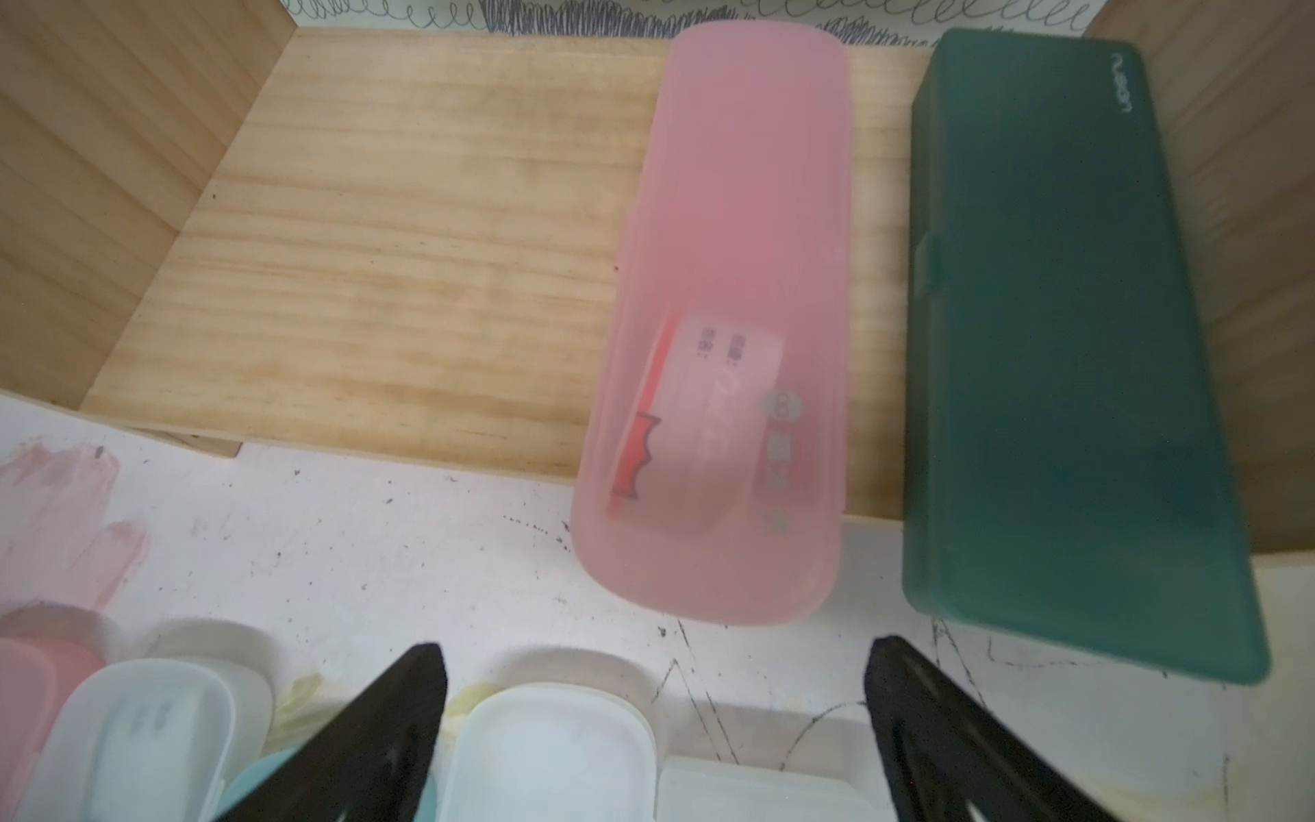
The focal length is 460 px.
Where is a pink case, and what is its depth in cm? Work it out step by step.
Pixel: (727, 320)
Edge pixels: (615, 308), (848, 334)
Apparent size = √((848 - 615)² + (334 - 308)²) = 234 px
Real size ≈ 7.3 cm
Depth = focal length × real size / apparent size = 460 × 7.3 / 234 = 14.4 cm
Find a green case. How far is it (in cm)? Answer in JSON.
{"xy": [1053, 341], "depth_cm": 13.0}
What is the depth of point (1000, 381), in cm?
12.8
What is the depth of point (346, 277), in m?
0.18
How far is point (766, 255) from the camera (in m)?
0.15
